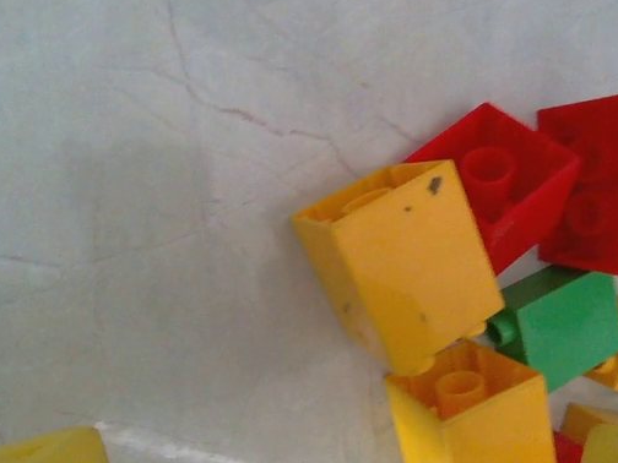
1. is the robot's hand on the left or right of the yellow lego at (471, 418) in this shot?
left
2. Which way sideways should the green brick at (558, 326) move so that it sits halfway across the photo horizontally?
left
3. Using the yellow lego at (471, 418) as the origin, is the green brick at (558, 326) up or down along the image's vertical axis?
up
